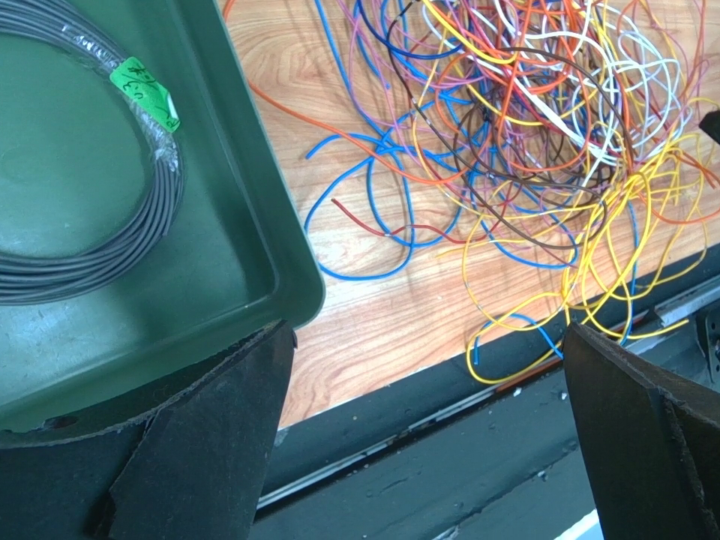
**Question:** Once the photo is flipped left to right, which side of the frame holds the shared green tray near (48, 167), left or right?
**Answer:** right

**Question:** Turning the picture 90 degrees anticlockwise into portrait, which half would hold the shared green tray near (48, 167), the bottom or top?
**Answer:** bottom

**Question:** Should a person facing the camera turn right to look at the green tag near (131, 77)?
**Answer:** yes

